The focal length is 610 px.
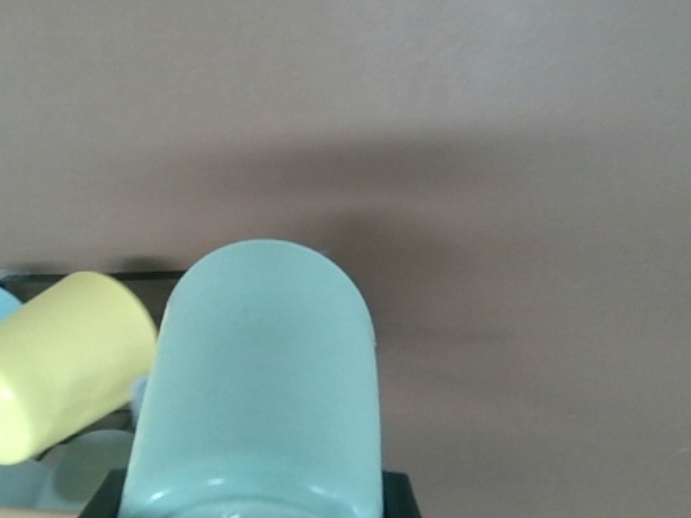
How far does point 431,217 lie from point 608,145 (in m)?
0.102

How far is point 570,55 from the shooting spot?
332 mm

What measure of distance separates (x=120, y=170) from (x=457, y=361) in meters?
0.247

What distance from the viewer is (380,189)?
0.364 meters

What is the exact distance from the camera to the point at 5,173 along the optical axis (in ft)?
1.285

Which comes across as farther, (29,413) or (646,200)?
(646,200)

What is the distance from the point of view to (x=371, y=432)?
138 millimetres

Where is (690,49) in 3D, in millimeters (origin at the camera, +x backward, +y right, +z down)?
(-325, 175, -107)

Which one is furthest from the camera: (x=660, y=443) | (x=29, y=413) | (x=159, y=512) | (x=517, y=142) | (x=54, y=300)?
(x=660, y=443)

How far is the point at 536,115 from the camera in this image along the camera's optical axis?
34.2 centimetres

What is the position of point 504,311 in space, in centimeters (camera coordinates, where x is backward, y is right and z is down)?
(-37.6, 9.6, 3.2)

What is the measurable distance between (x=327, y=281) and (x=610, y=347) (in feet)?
0.867

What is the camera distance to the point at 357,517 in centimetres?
11.6

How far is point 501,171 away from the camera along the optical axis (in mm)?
353

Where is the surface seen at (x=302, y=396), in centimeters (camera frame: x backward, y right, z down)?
(-12.9, -0.9, 3.0)

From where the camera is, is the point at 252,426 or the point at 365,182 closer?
the point at 252,426

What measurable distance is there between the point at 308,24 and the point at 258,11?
30 millimetres

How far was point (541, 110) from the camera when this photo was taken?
34.1 centimetres

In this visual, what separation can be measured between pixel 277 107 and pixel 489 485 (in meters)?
0.284

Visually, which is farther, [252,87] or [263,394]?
[252,87]

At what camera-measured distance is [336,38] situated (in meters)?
0.343

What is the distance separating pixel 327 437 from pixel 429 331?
27.0 centimetres

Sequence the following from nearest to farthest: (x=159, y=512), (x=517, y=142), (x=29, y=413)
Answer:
(x=159, y=512), (x=29, y=413), (x=517, y=142)
